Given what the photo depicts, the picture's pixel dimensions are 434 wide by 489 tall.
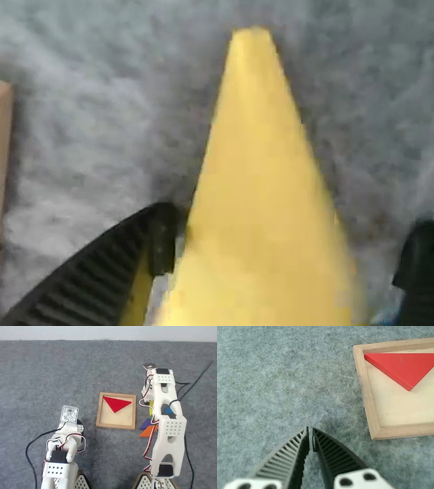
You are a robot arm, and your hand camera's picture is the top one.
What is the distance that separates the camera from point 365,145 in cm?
10.6

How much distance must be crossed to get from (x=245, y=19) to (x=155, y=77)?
0.073 feet

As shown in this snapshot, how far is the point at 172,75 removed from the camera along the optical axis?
98mm

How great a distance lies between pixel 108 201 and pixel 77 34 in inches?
1.67

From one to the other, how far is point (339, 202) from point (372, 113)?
0.02m

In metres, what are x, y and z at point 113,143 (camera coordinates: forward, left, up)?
(0.107, 0.024, 0.005)

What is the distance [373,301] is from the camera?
133 mm

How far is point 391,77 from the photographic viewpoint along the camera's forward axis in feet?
0.32

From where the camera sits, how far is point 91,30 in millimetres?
93

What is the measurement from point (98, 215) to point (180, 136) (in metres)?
0.03

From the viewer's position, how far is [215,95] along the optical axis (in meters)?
0.10

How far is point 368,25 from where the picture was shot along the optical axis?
0.298ft

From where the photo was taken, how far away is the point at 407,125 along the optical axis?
4.04 inches

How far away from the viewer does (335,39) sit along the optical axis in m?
0.09

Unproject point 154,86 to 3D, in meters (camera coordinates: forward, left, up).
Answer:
(0.099, 0.013, 0.016)

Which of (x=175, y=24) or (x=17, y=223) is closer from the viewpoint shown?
(x=175, y=24)

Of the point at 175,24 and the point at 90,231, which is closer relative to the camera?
the point at 175,24

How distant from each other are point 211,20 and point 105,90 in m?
0.03

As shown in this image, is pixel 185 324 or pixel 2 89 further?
pixel 185 324

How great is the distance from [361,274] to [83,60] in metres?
0.09

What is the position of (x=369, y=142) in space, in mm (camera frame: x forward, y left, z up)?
(105, -33, 5)
